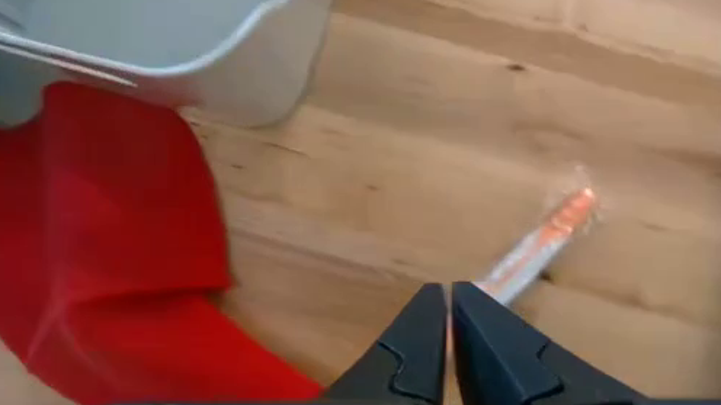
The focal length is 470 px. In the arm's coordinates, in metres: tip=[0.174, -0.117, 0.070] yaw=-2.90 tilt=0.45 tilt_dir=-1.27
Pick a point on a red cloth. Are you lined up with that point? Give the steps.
Red cloth: at (82, 232)
Going straight down, the gripper lands at: (441, 281)
Gap right in the image ≈ -0.130 m
Gap up in the image ≈ 0.018 m
Image right, in the arm's axes = (cos(yaw), sin(yaw)) = (cos(-2.90), sin(-2.90)) = (-0.971, -0.239)
Image up, in the arm's axes = (-sin(yaw), cos(yaw)) = (0.239, -0.971)
Move = gap right * image right + gap up * image up = -0.130 * (-0.971, -0.239) + 0.018 * (0.239, -0.971) = (0.131, 0.014) m
Target = tip + move = (0.174, -0.117) + (0.131, 0.014) = (0.305, -0.103) m
Distance to move = sqrt(0.131^2 + 0.014^2) = 0.132 m
Lined up (within 0.02 m)? 0.132 >= 0.02, so no
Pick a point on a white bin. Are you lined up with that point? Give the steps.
White bin: at (191, 29)
Going straight down, the gripper lands at: (441, 281)
Gap right in the image ≈ -0.107 m
Gap up in the image ≈ 0.107 m
Image right, in the arm's axes = (cos(yaw), sin(yaw)) = (cos(-2.90), sin(-2.90)) = (-0.971, -0.239)
Image up, in the arm's axes = (-sin(yaw), cos(yaw)) = (0.239, -0.971)
Move = gap right * image right + gap up * image up = -0.107 * (-0.971, -0.239) + 0.107 * (0.239, -0.971) = (0.129, -0.078) m
Target = tip + move = (0.174, -0.117) + (0.129, -0.078) = (0.303, -0.195) m
Distance to move = sqrt(0.129^2 + (-0.078)^2) = 0.151 m
Lined up (within 0.02 m)? 0.151 >= 0.02, so no
